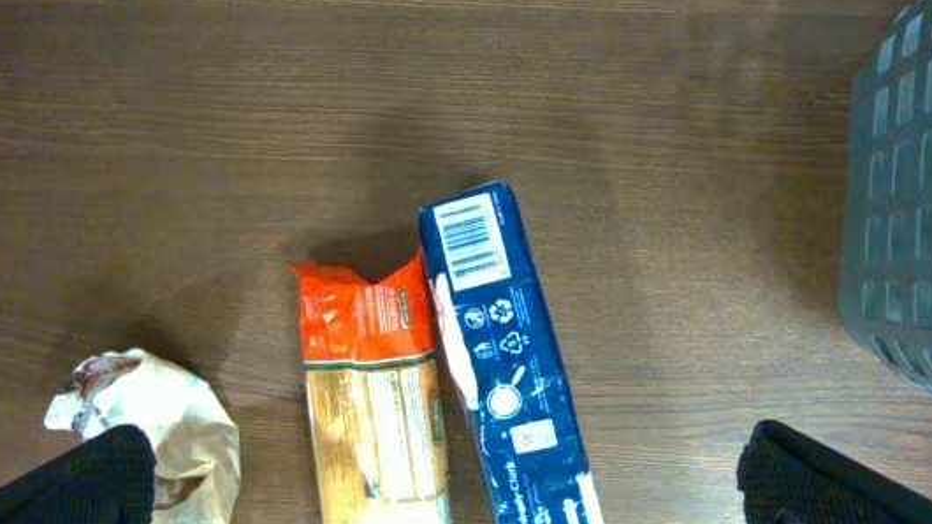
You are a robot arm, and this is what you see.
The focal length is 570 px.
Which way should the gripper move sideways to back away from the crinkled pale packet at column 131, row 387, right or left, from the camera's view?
right
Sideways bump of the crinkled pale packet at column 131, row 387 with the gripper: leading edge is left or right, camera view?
left
